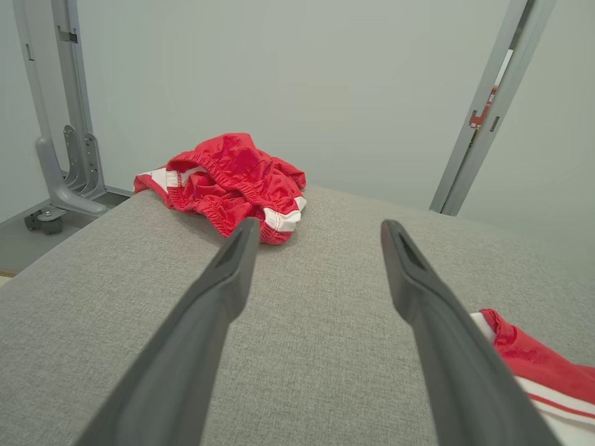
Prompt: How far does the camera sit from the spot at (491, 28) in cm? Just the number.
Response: 57.4

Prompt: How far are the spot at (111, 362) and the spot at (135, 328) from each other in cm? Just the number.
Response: 2.9

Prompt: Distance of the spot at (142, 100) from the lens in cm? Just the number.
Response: 80.7

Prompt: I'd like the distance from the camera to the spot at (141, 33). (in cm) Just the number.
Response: 72.1

